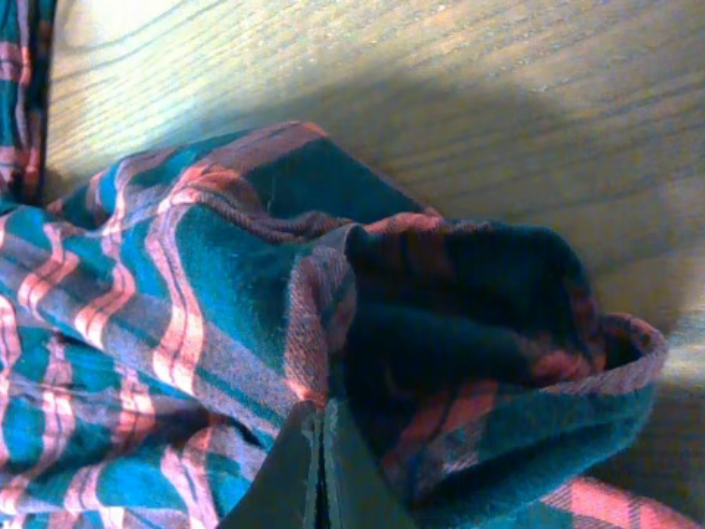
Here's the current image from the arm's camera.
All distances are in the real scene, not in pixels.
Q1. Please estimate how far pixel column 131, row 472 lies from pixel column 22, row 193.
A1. ~25.1cm

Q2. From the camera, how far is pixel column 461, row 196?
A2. ~17.9cm

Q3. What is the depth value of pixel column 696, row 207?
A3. ~14.2cm

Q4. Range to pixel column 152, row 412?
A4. ~25.5cm

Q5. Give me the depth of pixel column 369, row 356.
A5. ~15.9cm

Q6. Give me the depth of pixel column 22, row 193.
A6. ~35.5cm

